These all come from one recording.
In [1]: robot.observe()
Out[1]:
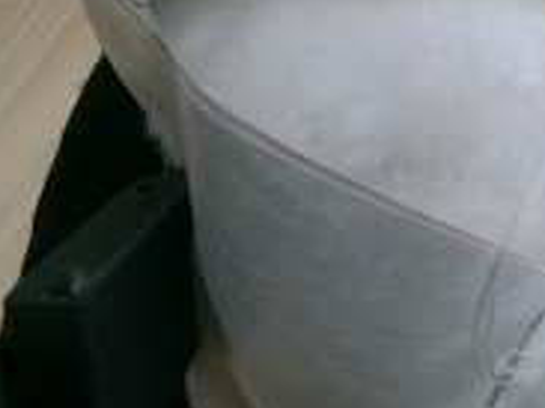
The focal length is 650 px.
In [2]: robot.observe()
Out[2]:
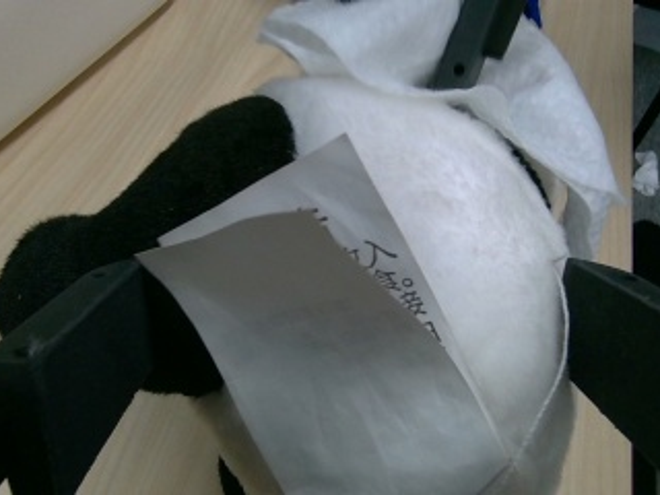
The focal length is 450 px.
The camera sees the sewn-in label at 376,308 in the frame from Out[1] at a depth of 0.073 m.
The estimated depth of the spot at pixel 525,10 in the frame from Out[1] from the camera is 0.070 m.
